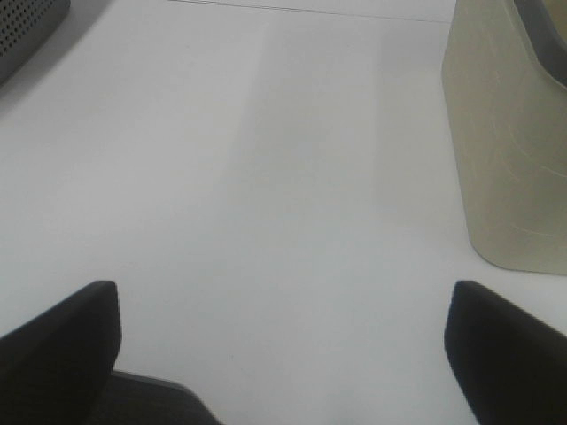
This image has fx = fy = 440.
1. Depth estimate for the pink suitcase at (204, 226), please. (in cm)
not in this picture
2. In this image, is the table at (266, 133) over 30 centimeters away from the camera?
yes
